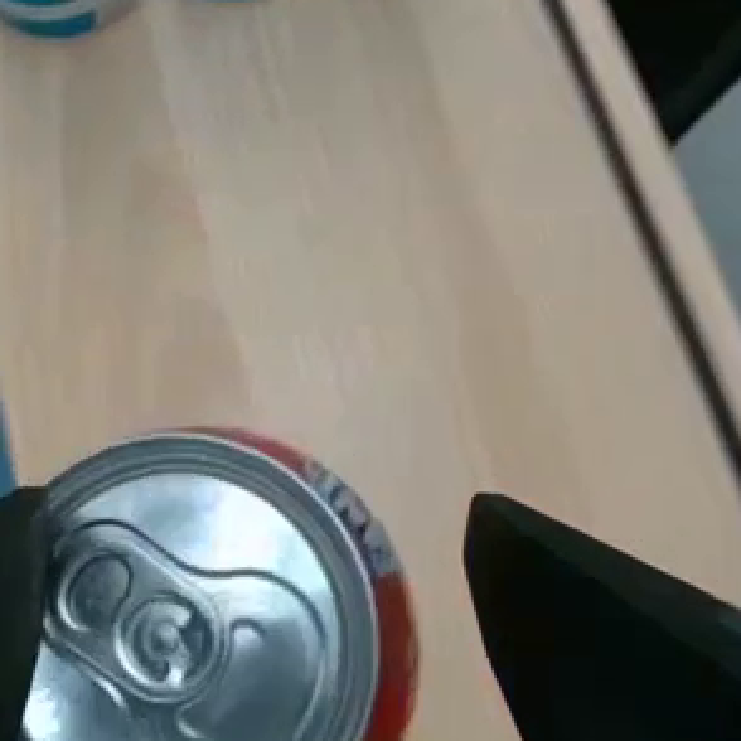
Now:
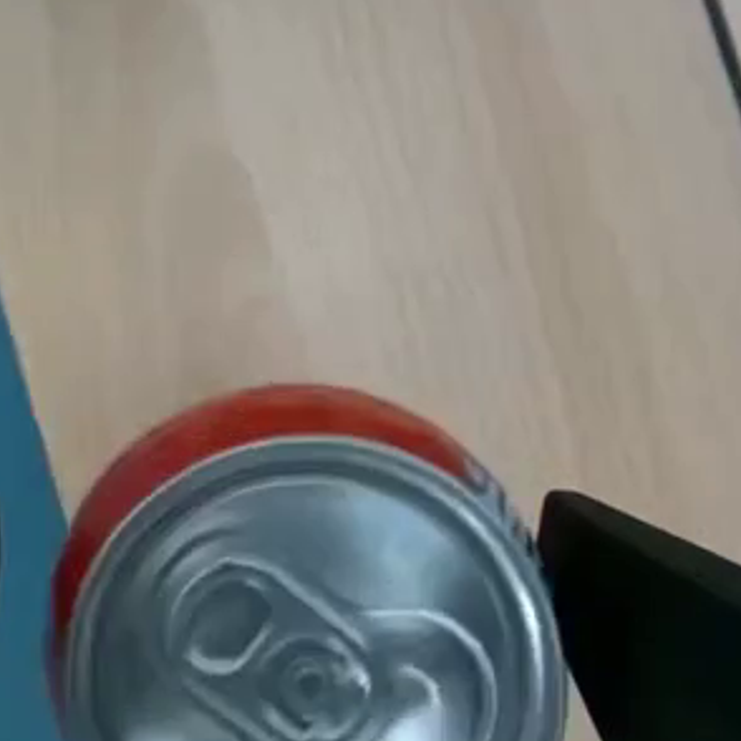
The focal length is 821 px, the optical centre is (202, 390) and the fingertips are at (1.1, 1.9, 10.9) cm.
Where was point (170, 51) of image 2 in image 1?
[165, 220]
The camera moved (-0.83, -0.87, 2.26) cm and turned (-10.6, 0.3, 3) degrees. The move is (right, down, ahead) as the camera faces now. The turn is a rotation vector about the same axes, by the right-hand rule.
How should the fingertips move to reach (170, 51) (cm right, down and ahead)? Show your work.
Match in image 1: (165, 220)
Lens distortion: small
With the camera's turn undone = (165, 220) rotated by (10.6, -0.3, -3) degrees = (145, 56)
Shift in x = 145 - 170 = -25 px
Pixels from centre = 145 - 202 = -57 px
Depth = (focal length * move right - pixels from centre * move ahead) / shift = (821 * (-0.83) - (-57) * 2.26) / (-25) = (-681.43 - (-128.82)) / (-25) = -552.61 / (-25) = 22.1 cm
Right of the camera = (x - centre x) * depth / focal length = (170 - 202) * 22.1 / 821 = -0.9 cm
Down from the camera = (y - centre y) * depth / focal length = (51 - 390) * 22.1 / 821 = -9.1 cm
From the fingertips = (right, down, depth) - fingertips = (-0.9, -9.1, 22.1) - (1.1, 1.9, 10.9) = (-2.0, -11.0, 11.2) cm
Between the fingers? no
